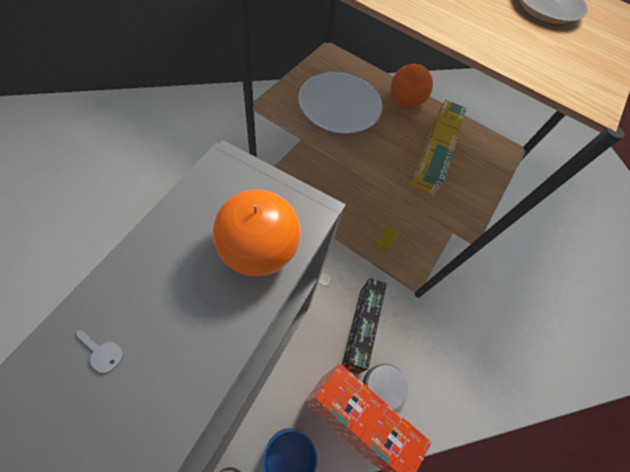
est. distance the key near (102, 353) to the block near (386, 239): 631 millimeters.
the box near (439, 147) distance to camera: 592 millimeters.
camera-to-key near (102, 353) distance: 287 millimeters.
depth reading for point (385, 419): 485 millimeters.
depth reading for point (467, 363): 731 millimeters.
the block near (386, 239) distance from viewpoint: 808 millimeters.
